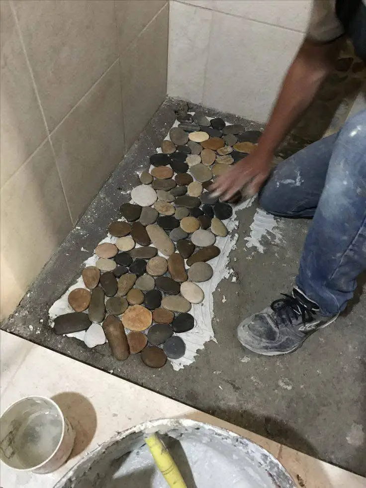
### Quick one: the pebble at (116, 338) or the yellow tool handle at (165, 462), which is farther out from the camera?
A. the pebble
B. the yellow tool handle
A. the pebble

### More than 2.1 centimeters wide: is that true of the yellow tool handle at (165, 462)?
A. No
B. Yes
B. Yes

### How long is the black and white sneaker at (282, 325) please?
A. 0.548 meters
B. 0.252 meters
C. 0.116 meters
B. 0.252 meters

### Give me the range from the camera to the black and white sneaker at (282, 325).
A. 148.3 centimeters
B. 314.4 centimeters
A. 148.3 centimeters

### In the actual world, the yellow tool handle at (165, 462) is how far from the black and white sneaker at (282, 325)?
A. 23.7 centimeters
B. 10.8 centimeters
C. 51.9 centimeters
C. 51.9 centimeters

